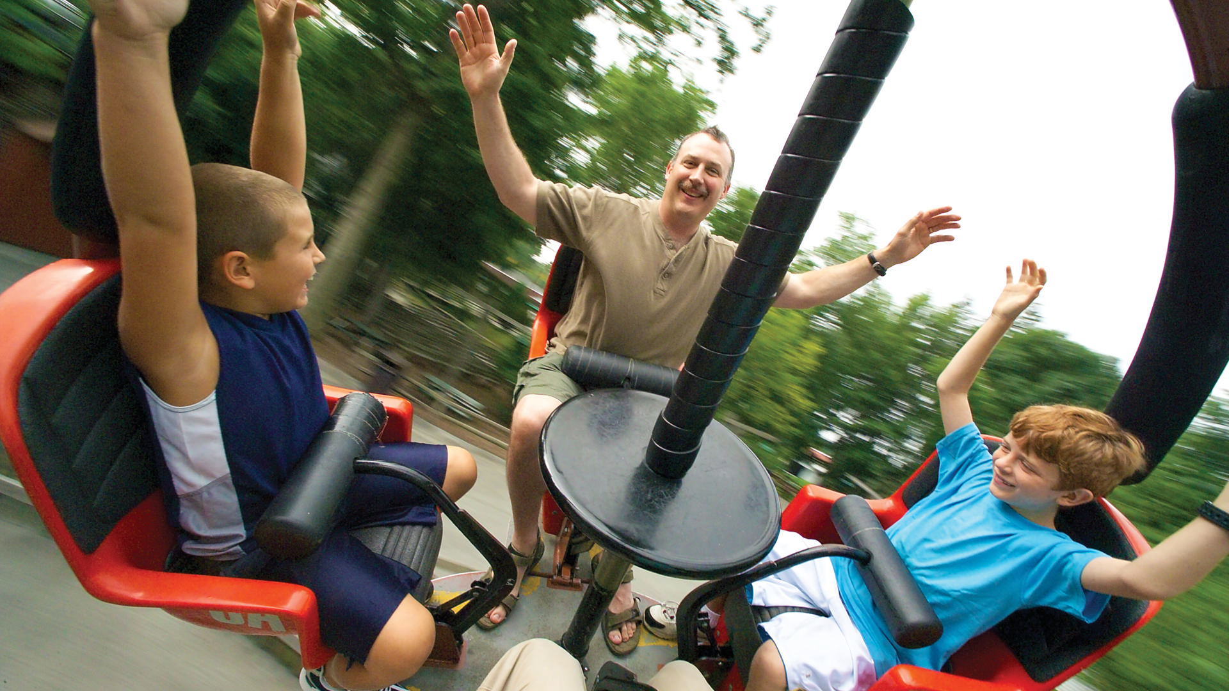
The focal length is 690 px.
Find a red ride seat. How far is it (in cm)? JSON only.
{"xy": [1020, 632], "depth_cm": 116.1}
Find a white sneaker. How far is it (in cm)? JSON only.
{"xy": [322, 685], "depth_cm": 109.7}
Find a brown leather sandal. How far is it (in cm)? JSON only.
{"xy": [511, 596], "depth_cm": 141.6}
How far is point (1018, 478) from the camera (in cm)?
115.2
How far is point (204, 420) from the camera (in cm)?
89.0
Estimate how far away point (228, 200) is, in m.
0.883
